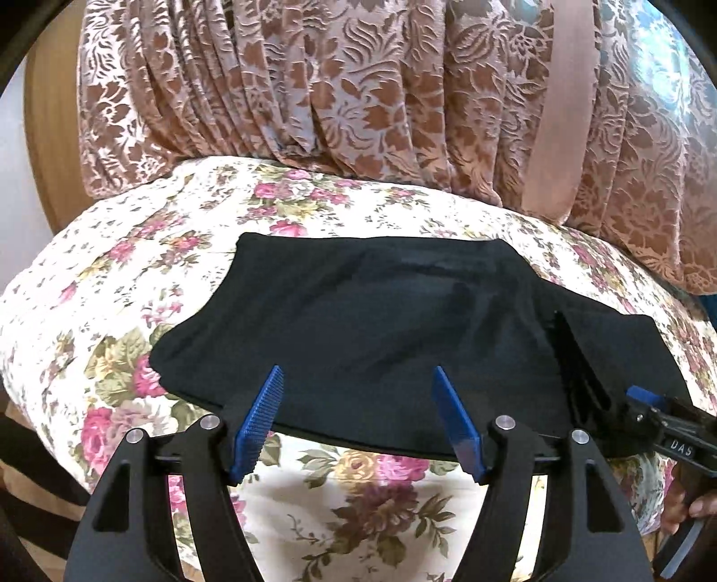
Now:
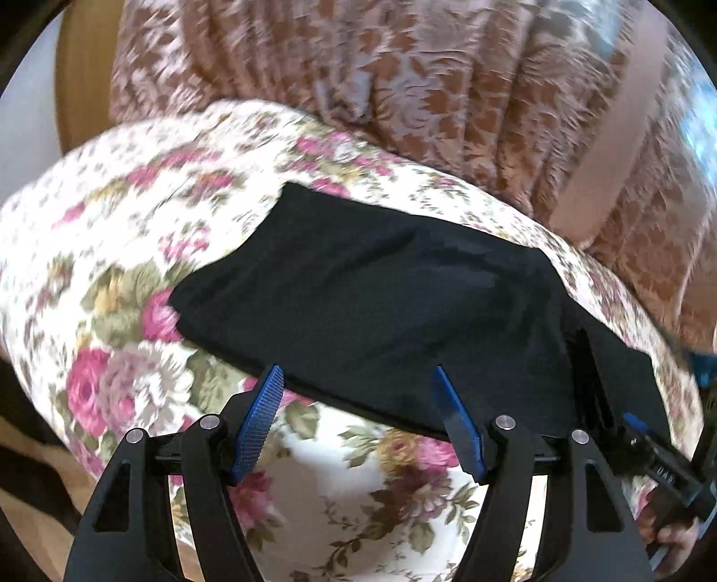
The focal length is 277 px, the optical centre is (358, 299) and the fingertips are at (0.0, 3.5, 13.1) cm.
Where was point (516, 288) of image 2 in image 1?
[477, 288]
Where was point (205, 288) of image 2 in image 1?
[181, 343]
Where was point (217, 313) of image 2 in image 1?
[194, 364]
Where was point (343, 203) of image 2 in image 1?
[297, 241]
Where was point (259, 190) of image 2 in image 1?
[224, 245]
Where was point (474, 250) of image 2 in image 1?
[428, 258]
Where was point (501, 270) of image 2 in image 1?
[459, 273]
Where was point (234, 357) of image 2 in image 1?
[208, 401]
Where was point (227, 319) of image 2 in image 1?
[202, 367]
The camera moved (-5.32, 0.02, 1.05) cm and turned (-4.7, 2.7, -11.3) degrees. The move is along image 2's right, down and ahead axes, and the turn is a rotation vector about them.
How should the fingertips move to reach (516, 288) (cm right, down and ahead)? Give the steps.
Match in image 1: (477, 288)
Lens distortion: too large to triangulate
Estimated depth ≈ 24.9 cm
Right of the camera ≈ 16.1 cm
Down from the camera ≈ -1.1 cm
From the fingertips = (right, down, depth) − fingertips = (16.1, -1.1, 24.9) − (0.0, 3.5, 13.1) = (16.1, -4.6, 11.8) cm
Between the fingers? no
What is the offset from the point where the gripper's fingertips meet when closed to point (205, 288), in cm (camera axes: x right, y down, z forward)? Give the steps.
Match in image 1: (181, 343)
Lens distortion: too large to triangulate
Estimated depth ≈ 17.1 cm
Right of the camera ≈ -10.7 cm
Down from the camera ≈ -0.8 cm
From the fingertips = (right, down, depth) − fingertips = (-10.7, -0.8, 17.1) − (0.0, 3.5, 13.1) = (-10.7, -4.3, 4.0) cm
Between the fingers? no
